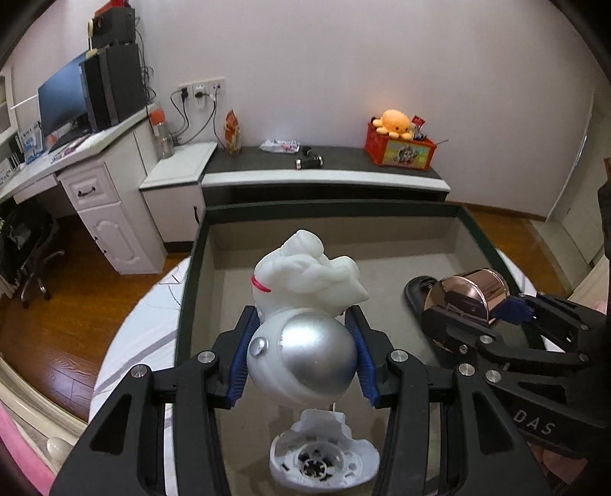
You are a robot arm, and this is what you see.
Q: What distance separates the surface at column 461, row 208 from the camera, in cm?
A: About 22.5 cm.
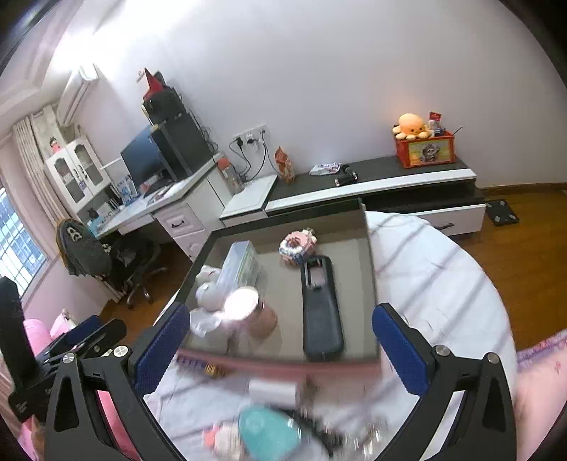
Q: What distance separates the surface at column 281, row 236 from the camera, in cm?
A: About 38.2 cm.
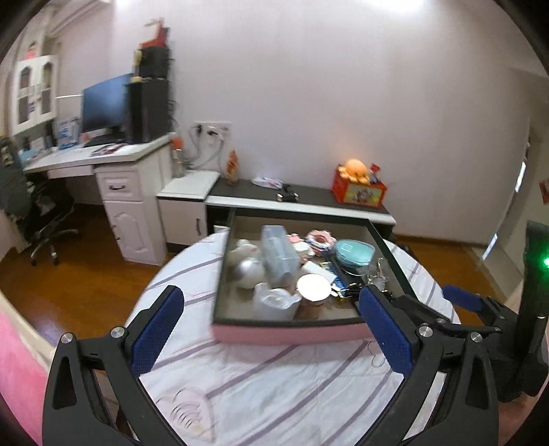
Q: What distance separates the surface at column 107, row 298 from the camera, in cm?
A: About 93.0 cm.
